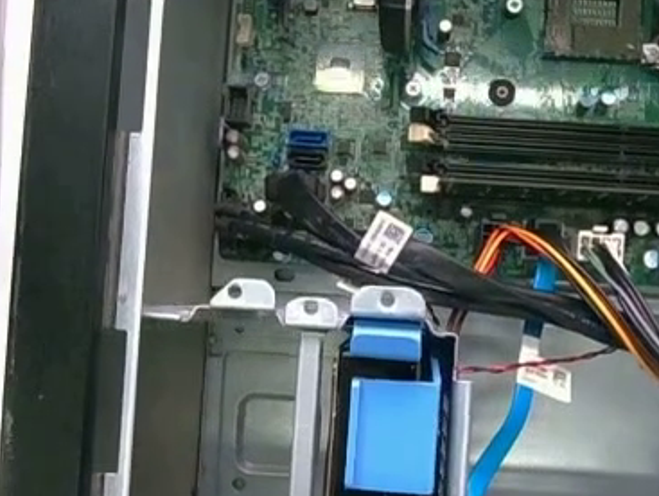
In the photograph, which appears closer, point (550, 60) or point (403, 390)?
point (403, 390)

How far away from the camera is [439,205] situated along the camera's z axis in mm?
306

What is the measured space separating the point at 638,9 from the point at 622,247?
107 mm

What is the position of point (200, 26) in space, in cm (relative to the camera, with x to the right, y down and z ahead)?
(-4.7, -8.2, 26.9)

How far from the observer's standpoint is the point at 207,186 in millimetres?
294

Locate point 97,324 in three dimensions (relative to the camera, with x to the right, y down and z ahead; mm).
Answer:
(-50, 17, 157)

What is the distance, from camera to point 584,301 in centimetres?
25.5

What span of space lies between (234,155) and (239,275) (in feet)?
0.175

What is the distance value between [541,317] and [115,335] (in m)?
0.152

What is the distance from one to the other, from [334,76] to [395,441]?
19.3 cm

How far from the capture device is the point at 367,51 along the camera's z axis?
315 millimetres

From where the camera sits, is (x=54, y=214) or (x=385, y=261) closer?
(x=54, y=214)

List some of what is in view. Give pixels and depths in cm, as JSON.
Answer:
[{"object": "grey drive cage", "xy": [259, 435], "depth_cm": 32.2}, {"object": "blue plastic bracket", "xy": [392, 435], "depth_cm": 16.4}]

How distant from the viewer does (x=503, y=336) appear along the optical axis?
31.1cm

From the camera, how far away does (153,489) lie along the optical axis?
250 millimetres

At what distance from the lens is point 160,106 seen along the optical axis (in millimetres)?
170

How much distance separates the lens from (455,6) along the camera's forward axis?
313 mm

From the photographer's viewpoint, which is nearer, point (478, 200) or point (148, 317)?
point (148, 317)
